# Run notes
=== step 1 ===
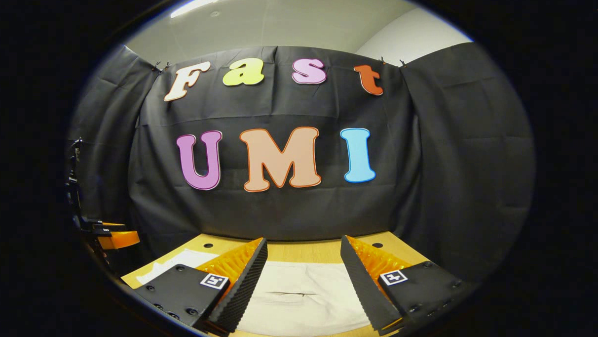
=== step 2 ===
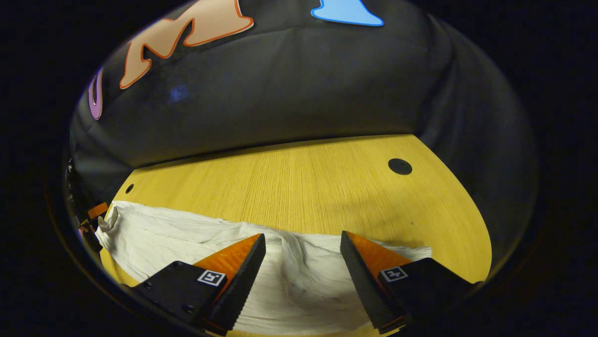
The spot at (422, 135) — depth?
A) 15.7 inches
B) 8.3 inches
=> A)
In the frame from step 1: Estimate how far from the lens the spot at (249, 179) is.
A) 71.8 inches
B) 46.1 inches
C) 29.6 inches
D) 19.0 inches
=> C)
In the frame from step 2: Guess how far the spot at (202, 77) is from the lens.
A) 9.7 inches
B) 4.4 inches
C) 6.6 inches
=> A)
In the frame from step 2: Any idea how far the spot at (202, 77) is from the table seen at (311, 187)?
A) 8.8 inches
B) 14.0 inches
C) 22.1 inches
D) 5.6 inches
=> B)
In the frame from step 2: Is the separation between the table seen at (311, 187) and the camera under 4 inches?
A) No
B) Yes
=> A)
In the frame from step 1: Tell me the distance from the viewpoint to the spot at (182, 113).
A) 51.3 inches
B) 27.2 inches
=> B)
